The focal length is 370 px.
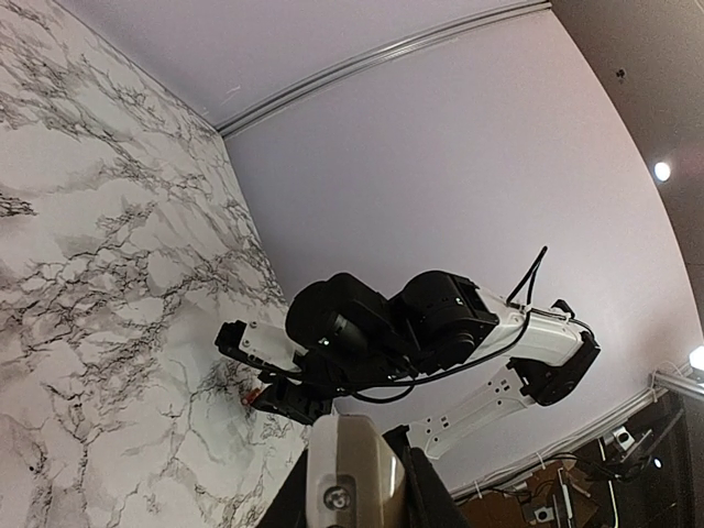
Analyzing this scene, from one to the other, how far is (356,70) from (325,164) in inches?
9.95

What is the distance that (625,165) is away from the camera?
73.2 cm

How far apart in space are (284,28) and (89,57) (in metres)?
0.383

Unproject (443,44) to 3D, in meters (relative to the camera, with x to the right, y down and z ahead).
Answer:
(0.212, -0.568, 0.794)

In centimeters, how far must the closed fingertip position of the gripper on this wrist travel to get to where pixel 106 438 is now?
21.5

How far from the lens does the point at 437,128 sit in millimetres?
787

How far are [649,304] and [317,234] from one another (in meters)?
0.815

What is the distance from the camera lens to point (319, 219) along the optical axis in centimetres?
79.9

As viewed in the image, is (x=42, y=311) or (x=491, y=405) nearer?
(x=42, y=311)

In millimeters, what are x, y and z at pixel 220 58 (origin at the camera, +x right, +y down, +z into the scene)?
(-264, -405, 595)

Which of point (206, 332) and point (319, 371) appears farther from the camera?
point (206, 332)

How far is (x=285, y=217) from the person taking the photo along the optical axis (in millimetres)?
806

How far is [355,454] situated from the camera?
6.9cm

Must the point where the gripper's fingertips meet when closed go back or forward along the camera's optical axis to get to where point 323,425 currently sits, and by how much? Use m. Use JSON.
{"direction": "back", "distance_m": 0.018}

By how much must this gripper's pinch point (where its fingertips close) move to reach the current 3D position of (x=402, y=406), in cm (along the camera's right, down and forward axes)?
(9.2, 23.9, 67.5)

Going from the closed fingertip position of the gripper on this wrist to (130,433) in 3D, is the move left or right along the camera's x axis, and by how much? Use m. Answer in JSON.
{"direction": "left", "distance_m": 0.172}

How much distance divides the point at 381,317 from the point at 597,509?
304.1 cm

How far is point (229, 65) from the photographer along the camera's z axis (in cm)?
62.8

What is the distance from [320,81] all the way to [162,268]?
63.1 cm

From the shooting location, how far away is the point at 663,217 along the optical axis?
0.712 meters

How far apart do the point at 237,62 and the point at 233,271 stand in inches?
16.65

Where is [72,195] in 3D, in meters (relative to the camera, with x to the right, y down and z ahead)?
(-0.255, -0.068, 0.258)

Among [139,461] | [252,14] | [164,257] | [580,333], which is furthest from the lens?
[252,14]

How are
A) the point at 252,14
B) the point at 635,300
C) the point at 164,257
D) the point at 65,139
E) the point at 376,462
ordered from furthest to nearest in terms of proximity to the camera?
the point at 635,300
the point at 252,14
the point at 164,257
the point at 65,139
the point at 376,462

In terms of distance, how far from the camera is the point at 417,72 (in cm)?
79.8

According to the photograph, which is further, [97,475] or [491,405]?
[491,405]

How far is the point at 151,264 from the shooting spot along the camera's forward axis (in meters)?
0.351
